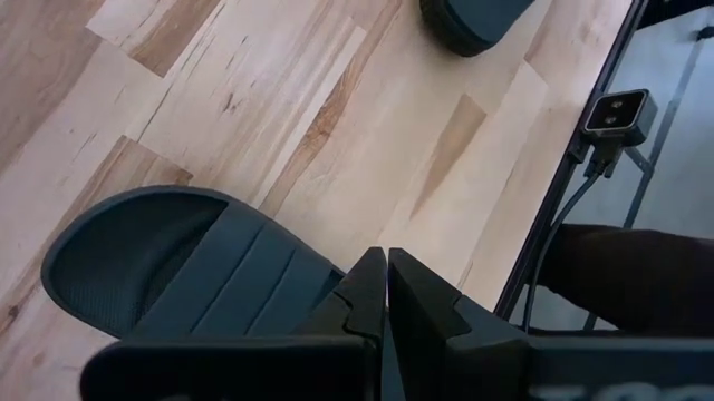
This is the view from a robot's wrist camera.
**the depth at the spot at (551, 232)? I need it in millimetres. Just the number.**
349

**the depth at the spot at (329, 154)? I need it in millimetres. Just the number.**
258

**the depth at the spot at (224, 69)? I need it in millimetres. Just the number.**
226

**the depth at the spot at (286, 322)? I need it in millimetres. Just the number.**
187

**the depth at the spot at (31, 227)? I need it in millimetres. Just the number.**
190

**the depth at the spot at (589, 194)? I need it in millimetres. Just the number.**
1676

